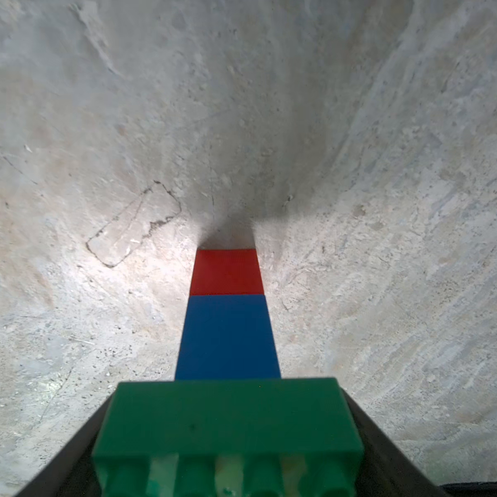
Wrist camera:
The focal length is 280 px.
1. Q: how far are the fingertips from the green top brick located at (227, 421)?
I estimate 29 millimetres.
